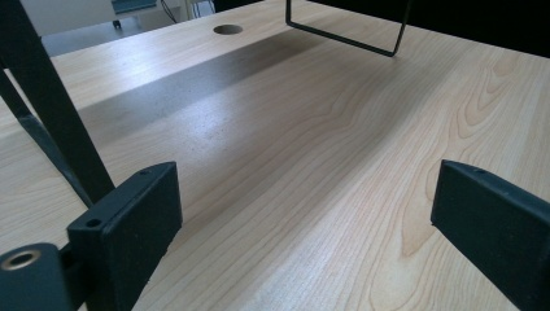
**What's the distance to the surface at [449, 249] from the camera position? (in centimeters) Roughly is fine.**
16 cm

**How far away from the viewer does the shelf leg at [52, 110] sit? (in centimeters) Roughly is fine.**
10 cm

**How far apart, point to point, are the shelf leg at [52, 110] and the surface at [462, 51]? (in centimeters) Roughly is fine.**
47 cm

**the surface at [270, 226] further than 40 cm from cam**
no

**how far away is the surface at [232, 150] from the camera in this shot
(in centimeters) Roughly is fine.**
22 cm

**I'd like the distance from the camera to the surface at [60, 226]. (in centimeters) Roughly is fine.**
16 cm

